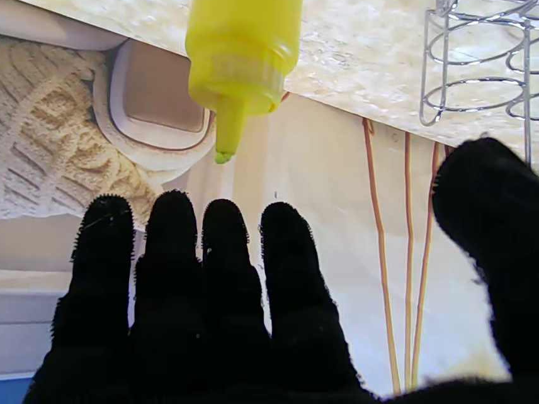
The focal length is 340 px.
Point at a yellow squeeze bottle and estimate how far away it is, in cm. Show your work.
Position in the image: (242, 33)
Opposite edges: (186, 50), (297, 60)
Size in the image = sqrt((297 - 186)^2 + (60 - 50)^2) = 111 px
Real size ≈ 4.4 cm
Depth = focal length * real size / size in the image = 340 * 4.4 / 111 = 13.5 cm
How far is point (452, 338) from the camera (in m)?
0.556
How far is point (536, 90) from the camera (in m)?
0.373
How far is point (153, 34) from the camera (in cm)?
35.5
